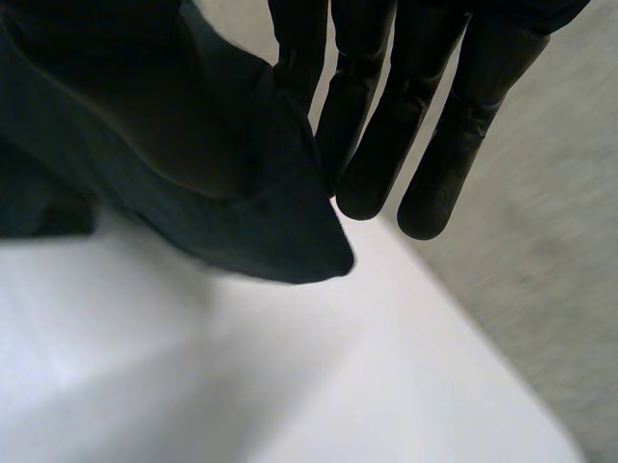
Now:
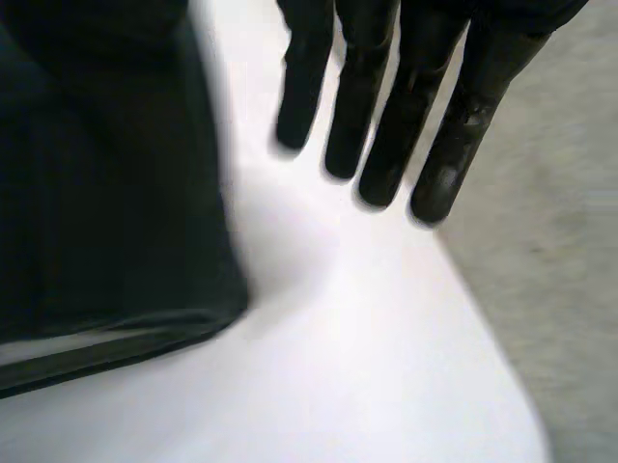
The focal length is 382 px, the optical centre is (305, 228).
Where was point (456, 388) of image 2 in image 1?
[472, 417]
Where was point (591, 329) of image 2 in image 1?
[595, 344]
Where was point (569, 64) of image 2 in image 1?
[508, 120]
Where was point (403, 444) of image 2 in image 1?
out of view
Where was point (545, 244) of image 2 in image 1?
[531, 272]
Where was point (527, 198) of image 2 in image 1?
[505, 234]
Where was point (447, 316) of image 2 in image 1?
[455, 352]
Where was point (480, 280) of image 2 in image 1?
[484, 314]
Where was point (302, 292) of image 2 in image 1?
[311, 347]
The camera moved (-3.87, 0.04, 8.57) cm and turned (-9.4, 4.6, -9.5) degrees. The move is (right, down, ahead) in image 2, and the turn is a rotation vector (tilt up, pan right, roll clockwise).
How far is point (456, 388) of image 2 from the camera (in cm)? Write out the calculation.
Same point in image 1: (472, 417)
Lens distortion: small
Corrected for the turn = (472, 417) rotated by (9.4, -4.6, 9.5) degrees = (402, 360)
Disparity in x = 402 − 456 = -54 px
Pixels from centre = 402 − 305 = 97 px
Depth = (focal length × move right − pixels from centre × move ahead) ÷ disparity = (382 × (-3.87) − 97 × 8.57) ÷ (-54) = (-1478.34 − 831.29) ÷ (-54) = -2309.63 ÷ (-54) = 42.8 cm
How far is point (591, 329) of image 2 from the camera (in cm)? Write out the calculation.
Same point in image 1: (595, 344)
Lens distortion: small
Corrected for the turn = (595, 344) rotated by (9.4, -4.6, 9.5) degrees = (523, 313)
Disparity in x = 523 − 591 = -68 px
Pixels from centre = 523 − 305 = 218 px
Depth = (focal length × move right − pixels from centre × move ahead) ÷ disparity = (382 × (-3.87) − 218 × 8.57) ÷ (-68) = (-1478.34 − 1868.26) ÷ (-68) = -3346.6 ÷ (-68) = 49.2 cm
